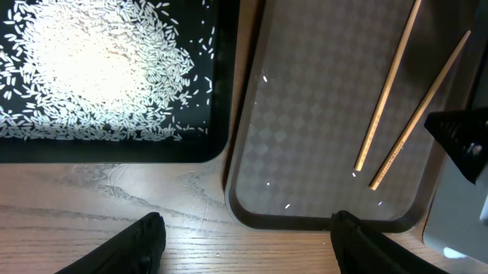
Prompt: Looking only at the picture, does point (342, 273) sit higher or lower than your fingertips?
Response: Lower

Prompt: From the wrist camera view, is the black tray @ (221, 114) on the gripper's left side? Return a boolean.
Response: True

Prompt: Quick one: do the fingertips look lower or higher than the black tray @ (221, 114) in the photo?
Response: Lower

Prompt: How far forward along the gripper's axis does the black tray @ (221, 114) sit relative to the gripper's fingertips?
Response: ~142 mm

